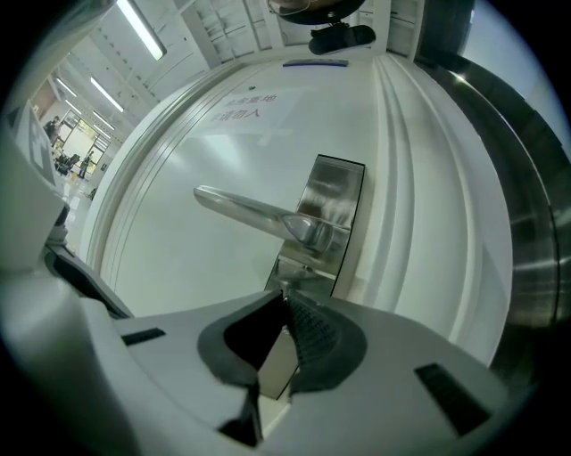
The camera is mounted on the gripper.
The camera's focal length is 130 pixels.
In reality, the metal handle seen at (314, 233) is 20 millimetres wide.
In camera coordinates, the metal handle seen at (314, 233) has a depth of 92 millimetres.
